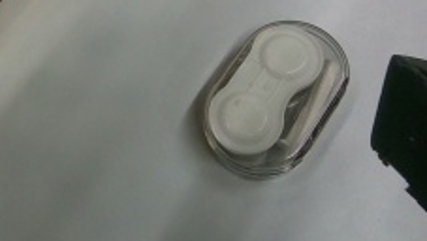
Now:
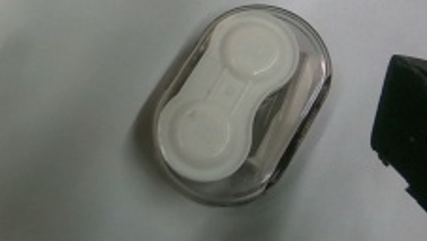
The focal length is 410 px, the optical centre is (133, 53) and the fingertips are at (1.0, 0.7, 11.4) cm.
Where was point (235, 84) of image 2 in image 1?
[271, 81]
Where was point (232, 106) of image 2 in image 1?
[268, 97]
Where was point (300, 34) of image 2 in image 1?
[324, 45]
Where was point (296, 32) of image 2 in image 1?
[321, 44]
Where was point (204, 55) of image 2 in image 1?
[247, 58]
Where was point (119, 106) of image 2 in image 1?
[175, 96]
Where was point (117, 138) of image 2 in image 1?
[173, 122]
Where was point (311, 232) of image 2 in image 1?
[330, 204]
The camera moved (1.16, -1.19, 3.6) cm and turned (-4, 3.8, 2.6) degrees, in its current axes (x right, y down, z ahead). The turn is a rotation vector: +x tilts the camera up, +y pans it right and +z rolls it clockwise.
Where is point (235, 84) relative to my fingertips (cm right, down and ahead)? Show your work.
Same point in image 1: (271, 81)
Lens distortion: small
Corrected for the turn = (271, 81) rotated by (4, -3.8, -2.6) degrees = (242, 47)
Parallax in y = 47 - 84 = -37 px
Pixels from centre = 47 - 53 = -6 px
Depth = (focal length * move down - pixels from centre * move ahead) / parallax = (410 * (-1.19) - (-6) * 3.6) / (-37) = (-487.9 - (-21.6)) / (-37) = -466.3 / (-37) = 12.6 cm
Right of the camera = (x - centre x) * depth / focal length = (235 - 133) * 12.6 / 410 = 3.1 cm
Down from the camera = (y - centre y) * depth / focal length = (84 - 53) * 12.6 / 410 = 1.0 cm
From the fingertips = (right, down, depth) - fingertips = (3.1, 1.0, 12.6) - (1.0, 0.7, 11.4) = (2.1, 0.3, 1.2) cm
Between the fingers? maybe
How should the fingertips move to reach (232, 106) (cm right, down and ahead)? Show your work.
Same point in image 1: (268, 97)
Lens distortion: small
Corrected for the turn = (268, 97) rotated by (4, -3.8, -2.6) degrees = (239, 62)
Parallax in y = 62 - 106 = -44 px
Pixels from centre = 62 - 53 = 9 px
Depth = (focal length * move down - pixels from centre * move ahead) / parallax = (410 * (-1.19) - 9 * 3.6) / (-44) = (-487.9 - 32.4) / (-44) = -520.3 / (-44) = 11.8 cm
Right of the camera = (x - centre x) * depth / focal length = (232 - 133) * 11.8 / 410 = 2.8 cm
Down from the camera = (y - centre y) * depth / focal length = (106 - 53) * 11.8 / 410 = 1.5 cm
From the fingertips = (right, down, depth) - fingertips = (2.8, 1.5, 11.8) - (1.0, 0.7, 11.4) = (1.8, 0.8, 0.4) cm
Between the fingers? yes
